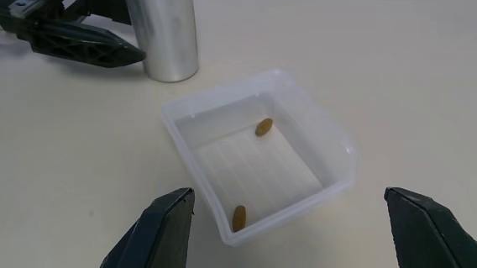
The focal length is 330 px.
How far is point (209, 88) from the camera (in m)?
0.320
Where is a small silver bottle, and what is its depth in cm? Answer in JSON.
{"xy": [159, 3], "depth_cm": 25.9}
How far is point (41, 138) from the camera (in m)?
0.274
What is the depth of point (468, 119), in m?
0.310
